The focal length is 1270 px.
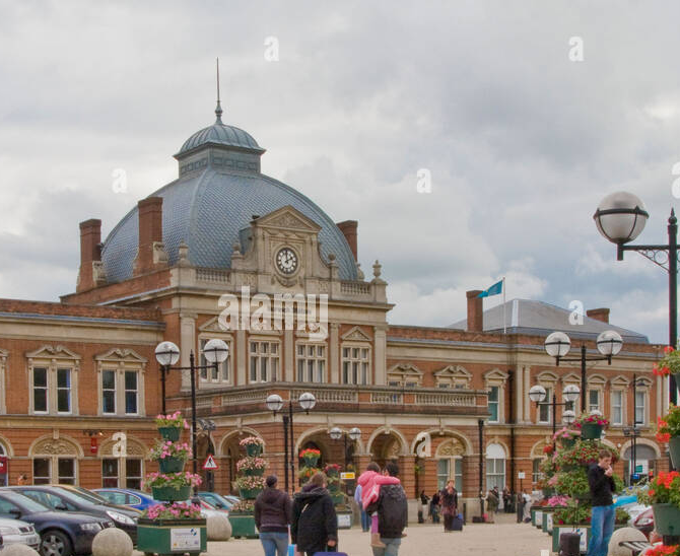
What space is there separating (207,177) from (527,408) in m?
24.2

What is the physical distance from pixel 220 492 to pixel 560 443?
35863 millimetres

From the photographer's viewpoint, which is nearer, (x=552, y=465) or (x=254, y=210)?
(x=552, y=465)

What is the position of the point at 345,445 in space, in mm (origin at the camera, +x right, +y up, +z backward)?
(267, -7823, -58835)

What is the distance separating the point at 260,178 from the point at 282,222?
5236 millimetres

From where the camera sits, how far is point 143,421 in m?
62.0

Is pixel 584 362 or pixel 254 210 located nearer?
pixel 584 362

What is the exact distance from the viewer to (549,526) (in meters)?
30.5

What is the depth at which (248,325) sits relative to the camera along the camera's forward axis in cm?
6379

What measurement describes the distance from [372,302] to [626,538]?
47268 millimetres

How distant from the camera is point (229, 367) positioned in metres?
63.2

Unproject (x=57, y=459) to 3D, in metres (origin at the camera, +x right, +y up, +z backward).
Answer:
(-13.43, -8.60, -59.34)

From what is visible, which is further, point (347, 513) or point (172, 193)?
point (172, 193)

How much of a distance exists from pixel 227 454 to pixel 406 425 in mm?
8718

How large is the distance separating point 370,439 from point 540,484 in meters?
22.7

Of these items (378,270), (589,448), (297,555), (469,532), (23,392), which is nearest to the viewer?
(297,555)

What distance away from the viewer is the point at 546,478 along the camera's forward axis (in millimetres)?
29802

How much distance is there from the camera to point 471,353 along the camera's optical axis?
248 ft

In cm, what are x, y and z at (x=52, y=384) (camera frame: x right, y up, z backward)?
(-1372, -504, -5975)

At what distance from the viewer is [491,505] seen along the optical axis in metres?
59.1

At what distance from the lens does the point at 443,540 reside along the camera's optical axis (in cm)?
3309

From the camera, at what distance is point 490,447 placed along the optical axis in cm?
7383

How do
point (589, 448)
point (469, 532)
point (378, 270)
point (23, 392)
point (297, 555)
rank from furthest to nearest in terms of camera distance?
1. point (378, 270)
2. point (23, 392)
3. point (469, 532)
4. point (589, 448)
5. point (297, 555)
